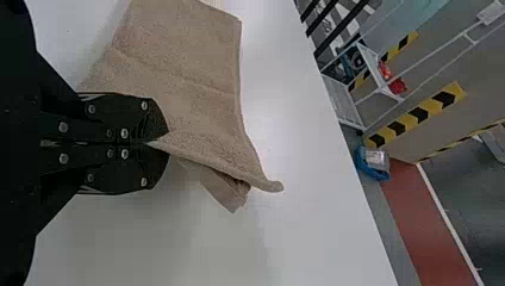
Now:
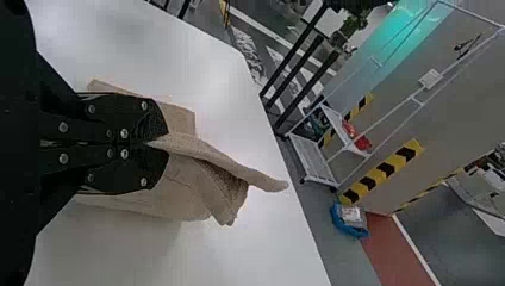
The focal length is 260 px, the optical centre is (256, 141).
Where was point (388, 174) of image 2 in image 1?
[420, 120]
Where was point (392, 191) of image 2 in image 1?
[421, 138]
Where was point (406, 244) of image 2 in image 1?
[427, 192]
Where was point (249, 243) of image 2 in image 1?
[289, 138]
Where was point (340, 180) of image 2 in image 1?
[367, 124]
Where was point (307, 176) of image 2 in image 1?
hidden
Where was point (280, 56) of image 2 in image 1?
out of view
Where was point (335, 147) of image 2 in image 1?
[367, 89]
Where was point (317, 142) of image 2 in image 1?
[347, 85]
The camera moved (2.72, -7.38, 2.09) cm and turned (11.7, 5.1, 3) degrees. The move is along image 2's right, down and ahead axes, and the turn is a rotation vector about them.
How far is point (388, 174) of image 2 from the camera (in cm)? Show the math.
Match in image 1: (420, 120)
Lens distortion: small
Without the rotation = (420, 120) rotated by (-11.7, -5.1, -3) degrees = (390, 165)
Disparity in y = 165 - 174 = -9 px, too small to triangulate
Depth by eye ~ 207.1 cm
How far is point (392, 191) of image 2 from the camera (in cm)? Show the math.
Match in image 1: (421, 138)
Lens distortion: small
Without the rotation = (421, 138) rotated by (-11.7, -5.1, -3) degrees = (393, 183)
Disparity in y = 183 - 191 = -8 px, too small to triangulate
Depth by eye ~ 231.2 cm
